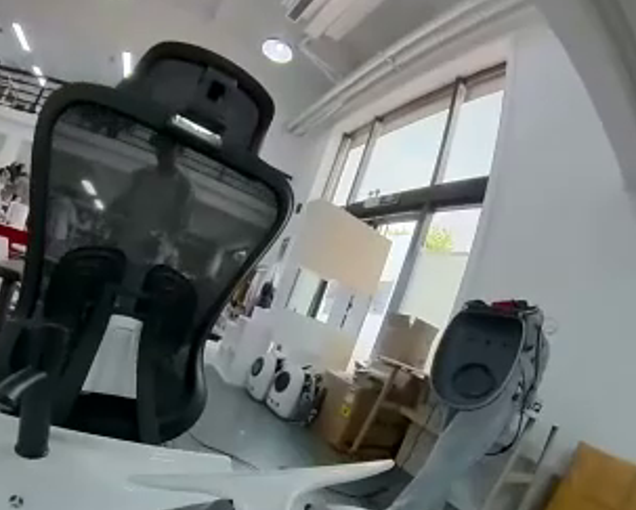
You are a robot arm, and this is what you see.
[request] Is pixel 292,139 out past 400 centimeters from the camera?
A) No B) Yes
[reply] B)
[request] If I'm looking through this camera, how far away is pixel 519,273?
A) 137 centimeters B) 227 centimeters C) 83 centimeters
[reply] B)
[request] Which sits in front relative to the camera, pixel 385,162 or pixel 530,506?
A) pixel 385,162 B) pixel 530,506
[reply] B)
